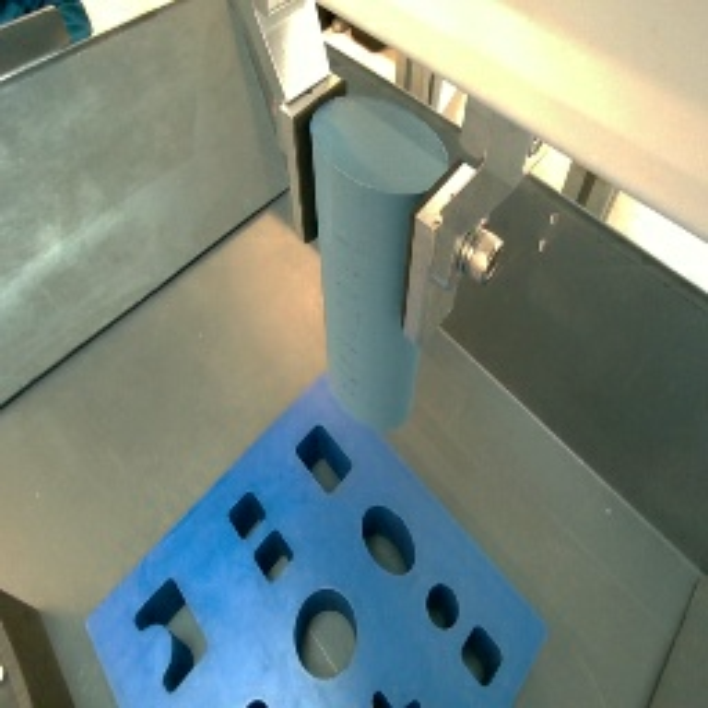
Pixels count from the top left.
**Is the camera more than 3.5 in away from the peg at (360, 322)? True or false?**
True

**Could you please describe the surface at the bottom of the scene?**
It is a plain, smooth, greyish surface with upright panels around it.

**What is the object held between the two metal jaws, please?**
It is a smooth, rounded, grey-blue peg, shaped like a long cylinder.

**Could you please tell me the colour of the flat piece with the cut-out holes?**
It is bright blue.

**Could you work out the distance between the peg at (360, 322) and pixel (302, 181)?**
Approximately 1.5 in.

